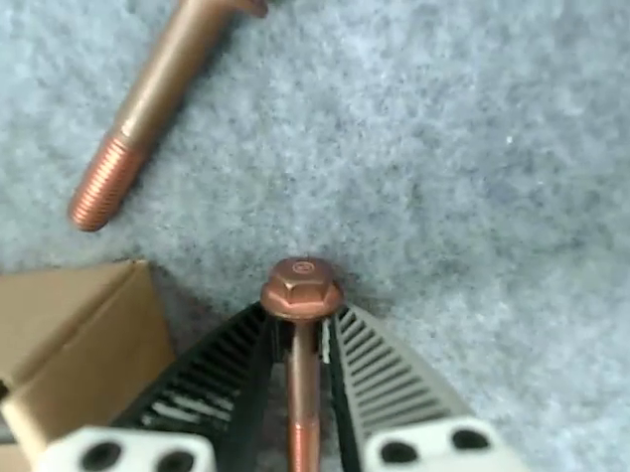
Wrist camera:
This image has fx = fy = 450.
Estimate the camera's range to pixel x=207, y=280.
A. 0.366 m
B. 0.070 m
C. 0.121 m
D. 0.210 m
C.
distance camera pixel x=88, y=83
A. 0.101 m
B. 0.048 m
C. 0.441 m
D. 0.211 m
A.
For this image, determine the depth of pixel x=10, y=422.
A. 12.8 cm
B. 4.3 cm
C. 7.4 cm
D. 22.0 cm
C.
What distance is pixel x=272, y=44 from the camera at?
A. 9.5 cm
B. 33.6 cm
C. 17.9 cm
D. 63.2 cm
A.
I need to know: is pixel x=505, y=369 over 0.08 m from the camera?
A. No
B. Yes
B.
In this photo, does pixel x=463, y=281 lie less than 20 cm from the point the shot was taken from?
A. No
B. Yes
B.
